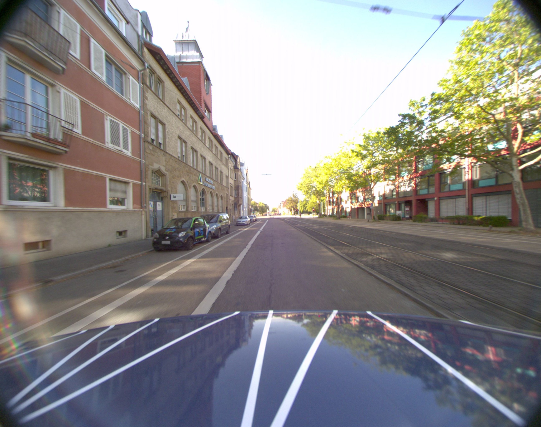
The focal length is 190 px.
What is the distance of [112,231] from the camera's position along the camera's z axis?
968 centimetres

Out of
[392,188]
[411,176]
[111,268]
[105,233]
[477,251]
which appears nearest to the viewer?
[111,268]

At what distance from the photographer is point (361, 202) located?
44061 mm

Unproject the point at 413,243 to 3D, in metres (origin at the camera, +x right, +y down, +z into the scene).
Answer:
(6.74, 1.32, 9.03)

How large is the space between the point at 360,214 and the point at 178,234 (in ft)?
150

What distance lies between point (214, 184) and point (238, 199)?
14332 millimetres

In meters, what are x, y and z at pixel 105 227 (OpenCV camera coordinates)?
(-8.12, 0.57, 9.29)

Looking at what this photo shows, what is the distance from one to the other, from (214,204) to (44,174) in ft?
64.5

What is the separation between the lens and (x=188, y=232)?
29.4 ft

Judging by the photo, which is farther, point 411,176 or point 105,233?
point 411,176

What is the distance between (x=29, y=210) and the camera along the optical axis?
659cm

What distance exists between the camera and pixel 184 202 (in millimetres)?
18346

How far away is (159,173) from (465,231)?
78.2ft

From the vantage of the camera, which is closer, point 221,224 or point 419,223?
point 221,224

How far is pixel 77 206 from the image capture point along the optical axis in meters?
8.03

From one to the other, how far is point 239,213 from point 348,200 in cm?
2973

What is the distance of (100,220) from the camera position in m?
9.02

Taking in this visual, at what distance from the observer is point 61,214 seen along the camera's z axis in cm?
732

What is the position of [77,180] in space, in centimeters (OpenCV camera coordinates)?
(-821, -149, 802)

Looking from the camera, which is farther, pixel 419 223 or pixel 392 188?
pixel 392 188

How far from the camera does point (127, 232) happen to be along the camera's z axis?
10658 millimetres

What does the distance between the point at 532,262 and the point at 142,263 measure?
12.6m

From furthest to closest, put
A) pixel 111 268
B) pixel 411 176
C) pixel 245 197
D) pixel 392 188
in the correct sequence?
pixel 245 197 > pixel 392 188 > pixel 411 176 > pixel 111 268
